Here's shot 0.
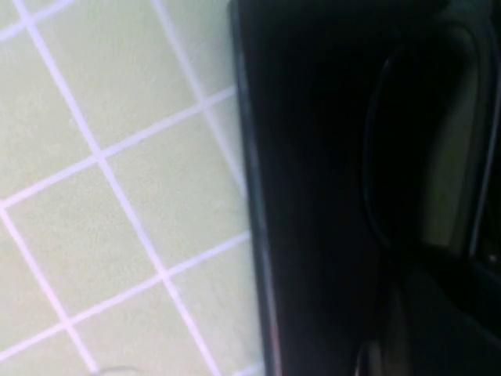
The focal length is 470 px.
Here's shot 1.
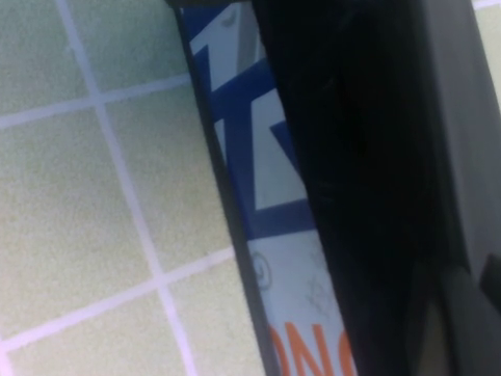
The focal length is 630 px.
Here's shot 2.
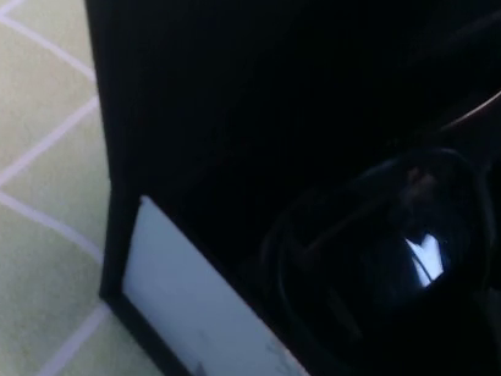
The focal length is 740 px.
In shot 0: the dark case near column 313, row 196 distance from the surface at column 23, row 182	4 inches.
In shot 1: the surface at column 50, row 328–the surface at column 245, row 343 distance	2 inches.
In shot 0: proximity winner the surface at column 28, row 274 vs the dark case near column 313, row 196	The dark case near column 313, row 196.
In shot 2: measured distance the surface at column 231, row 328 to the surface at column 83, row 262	2 inches.
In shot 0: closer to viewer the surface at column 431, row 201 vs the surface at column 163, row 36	The surface at column 431, row 201.
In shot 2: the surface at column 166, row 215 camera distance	5 inches.
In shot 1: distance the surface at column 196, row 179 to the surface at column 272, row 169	1 inch.
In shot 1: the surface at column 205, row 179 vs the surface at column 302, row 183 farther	The surface at column 205, row 179.
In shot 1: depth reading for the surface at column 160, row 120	6 inches.
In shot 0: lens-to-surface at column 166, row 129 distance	6 inches.
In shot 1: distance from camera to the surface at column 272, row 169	6 inches.
